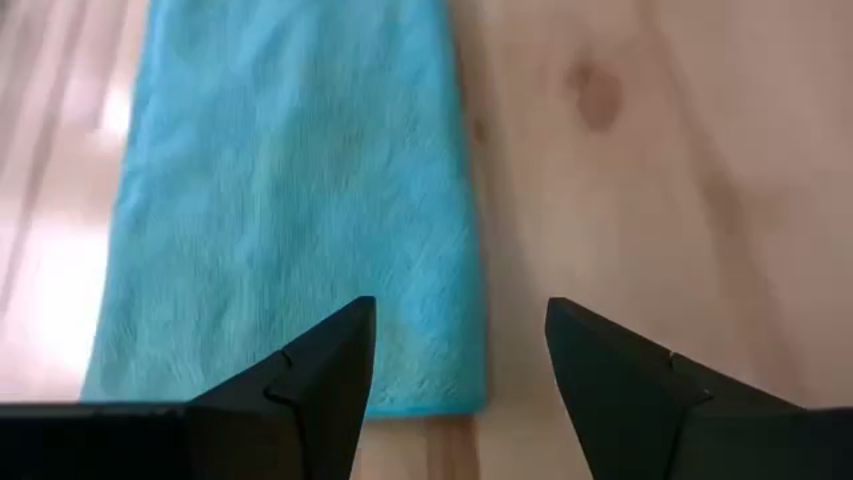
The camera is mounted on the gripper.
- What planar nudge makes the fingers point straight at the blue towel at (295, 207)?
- Left by 2.7 inches; up by 0.3 inches.
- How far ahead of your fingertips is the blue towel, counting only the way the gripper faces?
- 3.3 inches.
